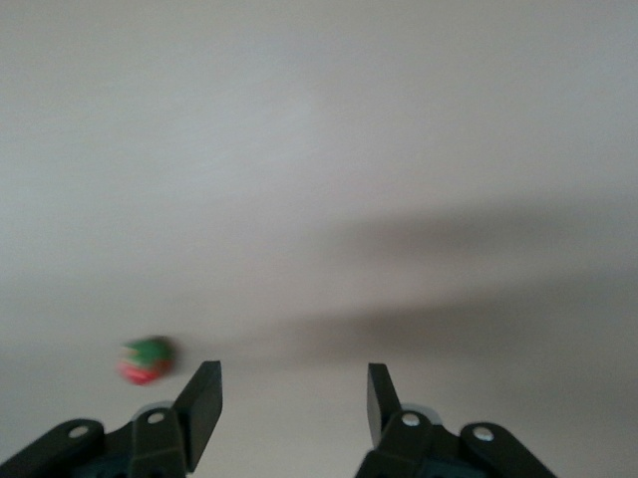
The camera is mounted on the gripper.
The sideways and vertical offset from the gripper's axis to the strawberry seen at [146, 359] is 112 millimeters to the left and 37 millimeters down.
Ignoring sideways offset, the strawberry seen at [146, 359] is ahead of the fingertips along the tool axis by 104 millimeters.
